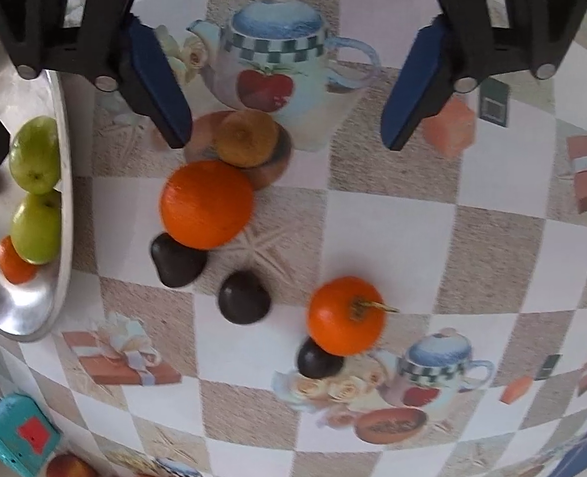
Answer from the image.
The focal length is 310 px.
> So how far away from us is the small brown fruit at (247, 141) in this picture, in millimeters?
118 millimeters
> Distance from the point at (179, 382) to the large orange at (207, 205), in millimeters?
134 millimeters
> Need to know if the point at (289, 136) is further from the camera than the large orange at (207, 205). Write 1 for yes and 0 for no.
1
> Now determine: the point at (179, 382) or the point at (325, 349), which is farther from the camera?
The point at (179, 382)
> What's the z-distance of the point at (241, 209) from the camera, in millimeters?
119 millimeters
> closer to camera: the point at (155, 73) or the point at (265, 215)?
The point at (155, 73)
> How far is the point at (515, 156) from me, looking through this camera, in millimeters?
128 millimeters
